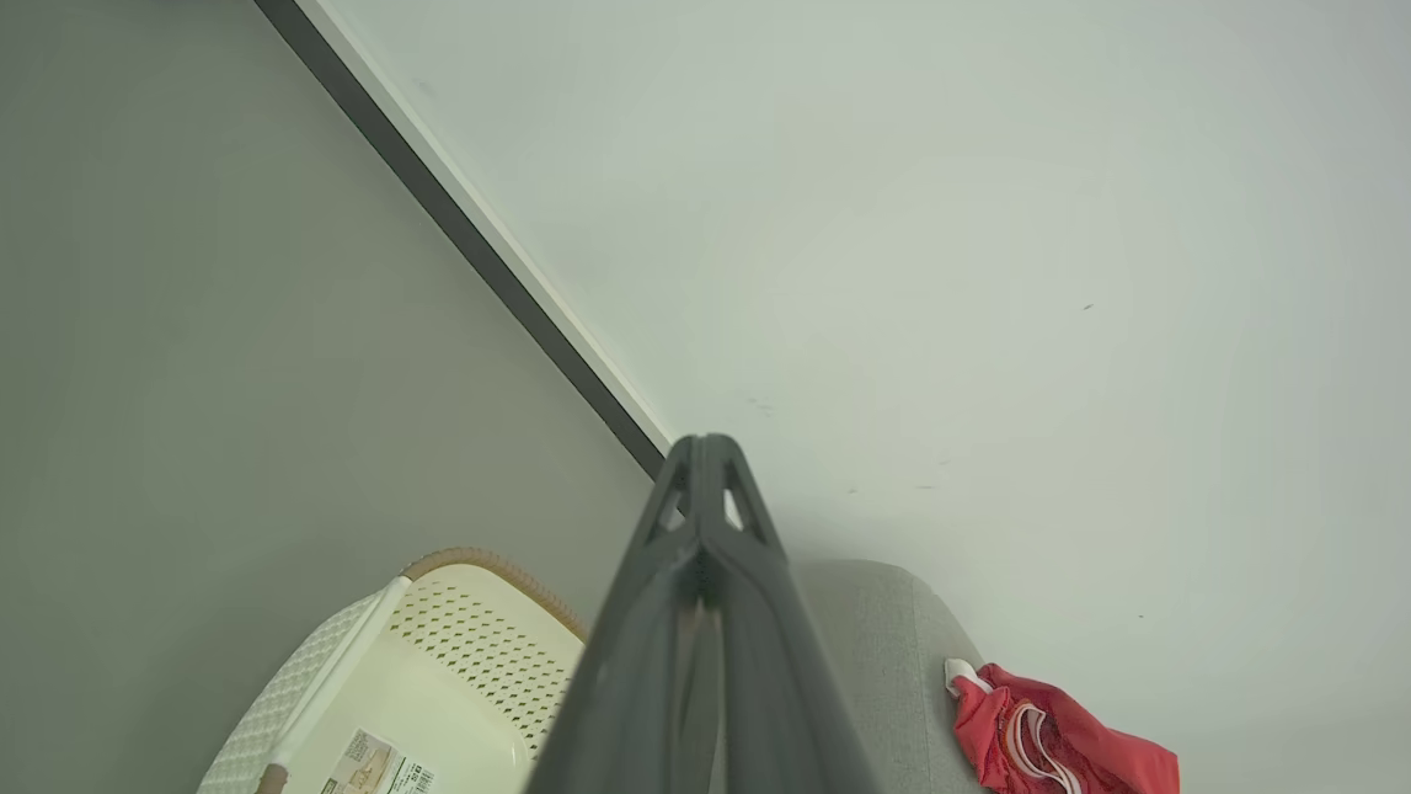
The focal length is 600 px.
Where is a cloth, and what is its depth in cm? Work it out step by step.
Position in the image: (1085, 781)
Edges: (966, 755), (1174, 755)
Span in pixels = 1174 − 966 = 208 px
Actual span ≈ 19.3 cm
Depth = focal length × actual span / span in pixels = 600 × 19.3 / 208 = 55.7 cm
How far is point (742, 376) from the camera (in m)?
0.749
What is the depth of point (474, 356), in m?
0.681
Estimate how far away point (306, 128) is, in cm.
58.2
